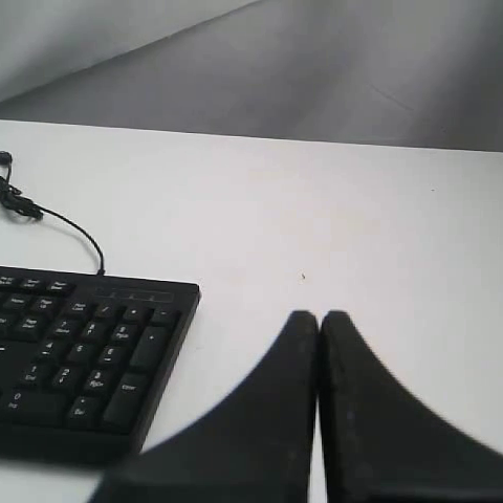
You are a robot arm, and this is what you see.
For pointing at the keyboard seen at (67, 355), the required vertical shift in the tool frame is down.
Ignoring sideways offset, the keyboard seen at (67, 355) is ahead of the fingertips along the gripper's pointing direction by 17 cm.
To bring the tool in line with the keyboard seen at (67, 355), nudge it left.
